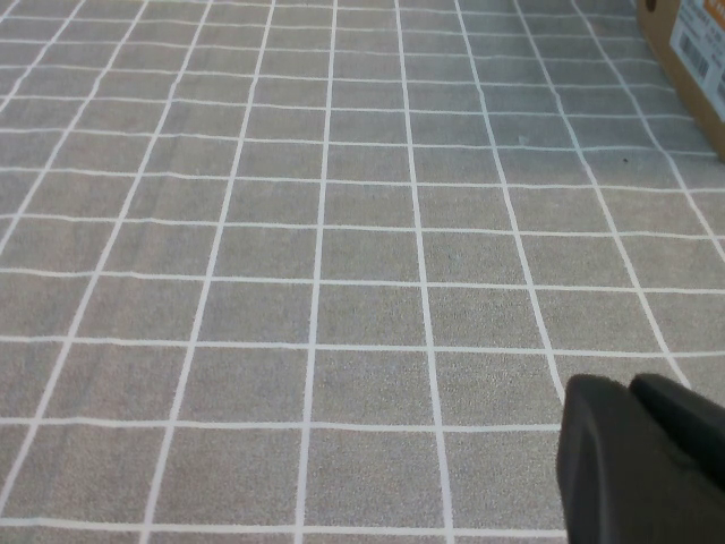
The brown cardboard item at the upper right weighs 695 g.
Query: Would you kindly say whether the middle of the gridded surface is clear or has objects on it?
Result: The middle of the gridded surface is clear.
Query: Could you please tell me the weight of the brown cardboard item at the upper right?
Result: 695 g
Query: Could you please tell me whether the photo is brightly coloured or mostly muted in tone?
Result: Mostly muted and greyish
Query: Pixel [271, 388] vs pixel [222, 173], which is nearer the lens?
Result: pixel [271, 388]
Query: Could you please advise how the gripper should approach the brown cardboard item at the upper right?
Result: Move the camera to bring all of it into view first, then grip it gently so the cardboard isn't crushed.
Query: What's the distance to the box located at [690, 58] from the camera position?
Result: 42.9 centimeters
